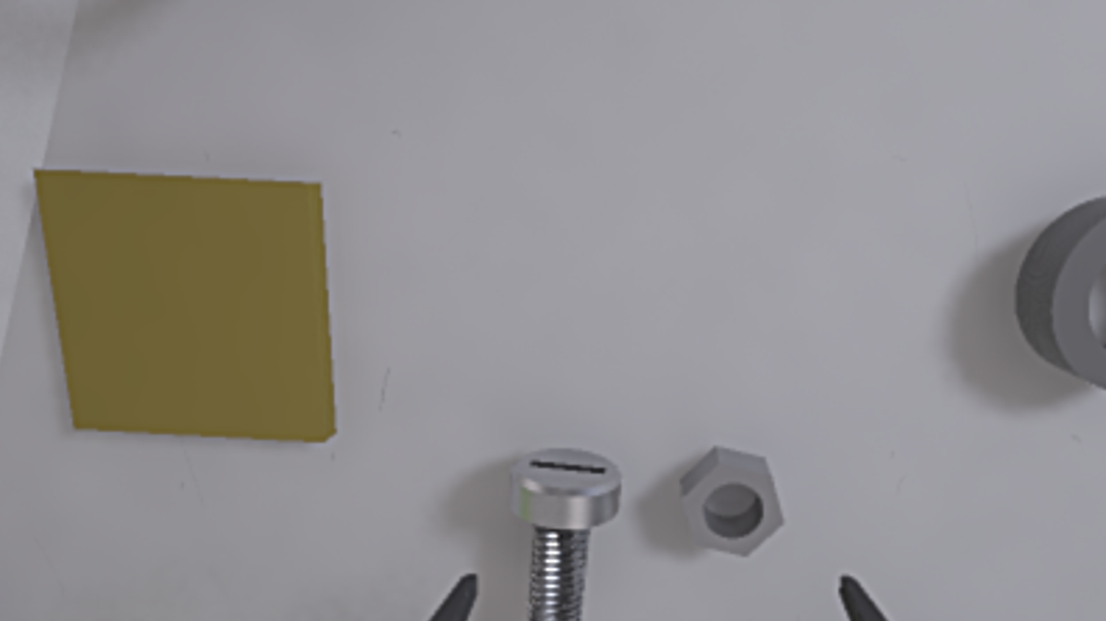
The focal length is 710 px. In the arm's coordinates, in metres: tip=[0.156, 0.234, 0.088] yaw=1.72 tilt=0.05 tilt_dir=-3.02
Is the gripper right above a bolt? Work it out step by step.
Bolt: at (561, 502)
Where the gripper would land: (656, 417)
Gap right in the picture ≈ -0.024 m
Gap up in the picture ≈ -0.013 m
Picture right, in the arm's axes = (cos(yaw), sin(yaw)) = (cos(1.72), sin(1.72)) = (-0.149, 0.989)
Picture up, in the arm's axes = (-sin(yaw), cos(yaw)) = (-0.989, -0.149)
Move = gap right × picture right + gap up × picture up = -0.024 × (-0.149, 0.989) + (-0.013) × (-0.989, -0.149) = (0.016, -0.022) m
New position = tip + move = (0.156, 0.234) + (0.016, -0.022) = (0.172, 0.212) m
Length of the move = √(0.016² + (-0.022)²) = 0.027 m
Lined up (within 0.02 m)? 0.027 ≥ 0.02, so no
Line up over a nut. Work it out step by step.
Nut: at (742, 524)
Where the gripper would land: (656, 417)
Gap right in the picture ≈ 0.025 m
Gap up in the picture ≈ -0.030 m
Picture right, in the arm's axes = (cos(yaw), sin(yaw)) = (cos(1.72), sin(1.72)) = (-0.149, 0.989)
Picture up, in the arm's axes = (-sin(yaw), cos(yaw)) = (-0.989, -0.149)
Move = gap right × picture right + gap up × picture up = 0.025 × (-0.149, 0.989) + (-0.030) × (-0.989, -0.149) = (0.026, 0.029) m
New position = tip + move = (0.156, 0.234) + (0.026, 0.029) = (0.182, 0.263) m
Length of the move = √(0.026² + 0.029²) = 0.039 m
Already lined up (within 0.02 m)? 0.039 ≥ 0.02, so no
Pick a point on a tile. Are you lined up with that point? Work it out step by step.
Tile: at (190, 304)
Where the gripper would land: (656, 417)
Gap right in the picture ≈ -0.126 m
Gap up in the picture ≈ 0.035 m
Picture right, in the arm's axes = (cos(yaw), sin(yaw)) = (cos(1.72), sin(1.72)) = (-0.149, 0.989)
Picture up, in the arm's axes = (-sin(yaw), cos(yaw)) = (-0.989, -0.149)
Move = gap right × picture right + gap up × picture up = -0.126 × (-0.149, 0.989) + 0.035 × (-0.989, -0.149) = (-0.016, -0.130) m
New position = tip + move = (0.156, 0.234) + (-0.016, -0.130) = (0.140, 0.104) m
Length of the move = √((-0.016)² + (-0.130)²) = 0.131 m
Lined up (within 0.02 m)? 0.131 ≥ 0.02, so no
